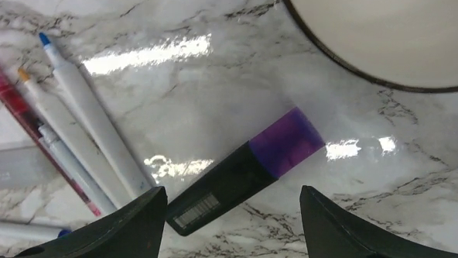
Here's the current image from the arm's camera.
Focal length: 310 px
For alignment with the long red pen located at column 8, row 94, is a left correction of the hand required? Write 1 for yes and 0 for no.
1
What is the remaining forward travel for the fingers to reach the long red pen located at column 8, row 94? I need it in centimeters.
5.7 cm
